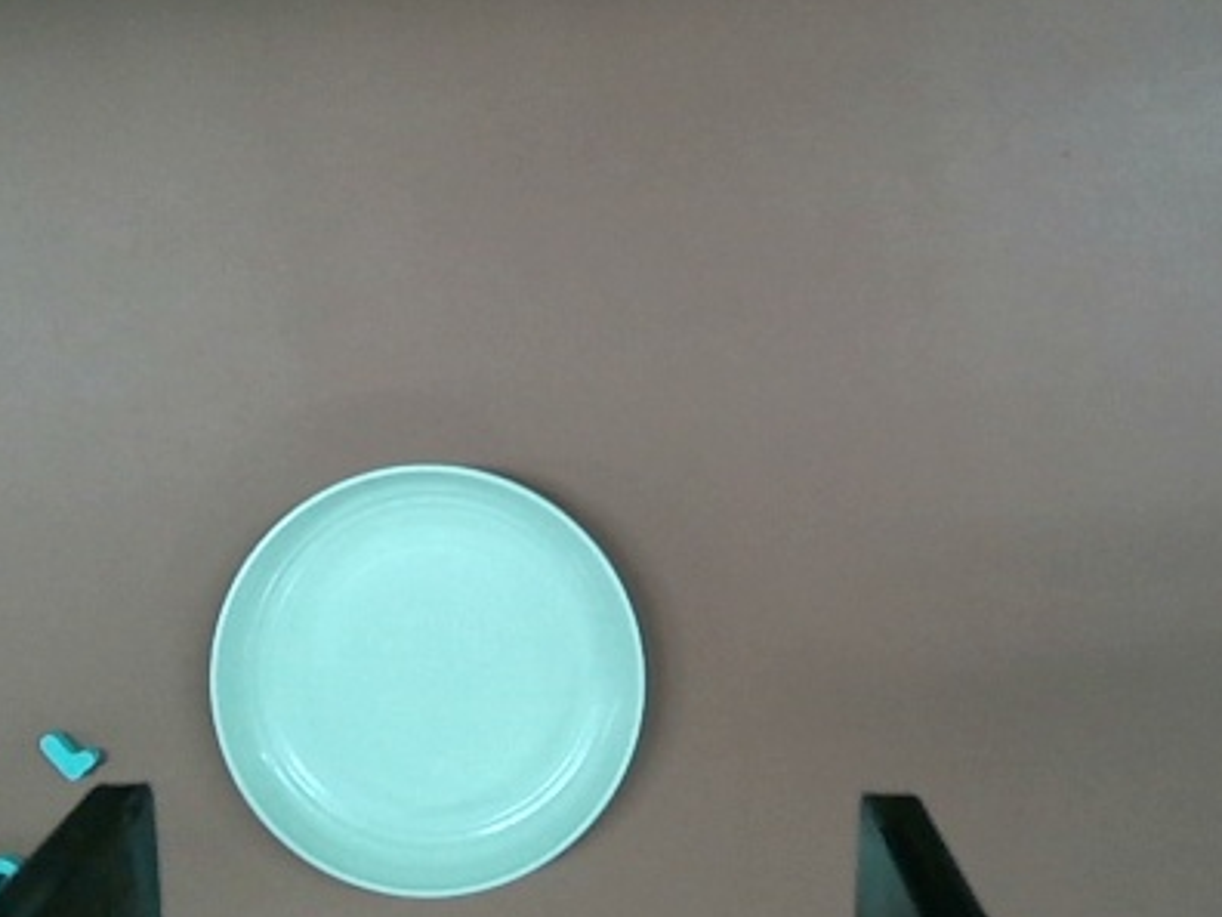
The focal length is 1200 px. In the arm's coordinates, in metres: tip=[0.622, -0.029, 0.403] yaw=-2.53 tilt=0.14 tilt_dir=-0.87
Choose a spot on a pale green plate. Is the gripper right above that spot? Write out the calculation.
Pale green plate: pixel (427, 656)
Spot straight below the gripper: (577, 537)
Offset right in the picture ≈ -0.073 m
Offset up in the picture ≈ -0.057 m
Picture right, in the arm's axes = (cos(yaw), sin(yaw)) = (cos(-2.53), sin(-2.53)) = (-0.819, -0.574)
Picture up, in the arm's axes = (-sin(yaw), cos(yaw)) = (0.574, -0.819)
Move = offset right * picture right + offset up * picture up = -0.073 * (-0.819, -0.574) + (-0.057) * (0.574, -0.819) = (0.027, 0.089) m
New position = tip + move = (0.622, -0.029) + (0.027, 0.089) = (0.649, 0.060) m
Length of the move = sqrt(0.027^2 + 0.089^2) = 0.093 m
Lined up (within 0.02 m)? 0.093 >= 0.02, so no
